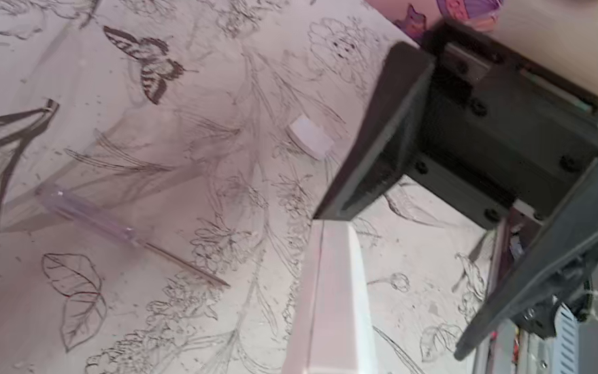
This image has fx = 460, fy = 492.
The depth at the spot at pixel (x=136, y=351) is 0.310m.
The depth offset of the spot at pixel (x=211, y=148) relative to the spot at pixel (x=526, y=161) is 0.248m.
Relative to the camera, the spot at pixel (x=562, y=353) sits at a depth of 0.471m.
The distance from the camera to the spot at pixel (x=229, y=65) is 0.505m.
As the crow flies, the spot at pixel (x=562, y=353) to the spot at pixel (x=136, y=351) is 0.436m.
The estimated depth of the spot at pixel (x=418, y=370) from the camera is 0.390m.
The camera sees the spot at pixel (x=131, y=45) at a depth of 0.463m.
